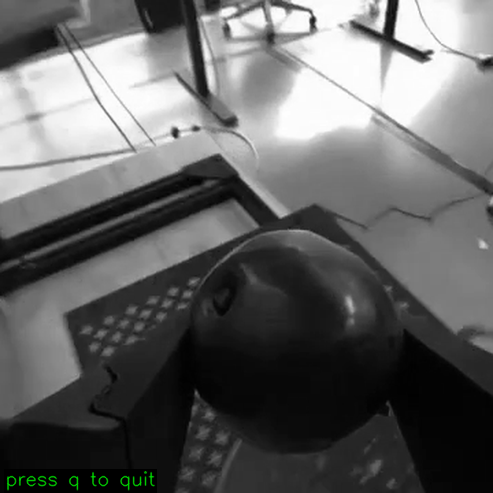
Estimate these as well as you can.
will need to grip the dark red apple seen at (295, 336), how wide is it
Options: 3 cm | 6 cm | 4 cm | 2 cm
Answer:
4 cm
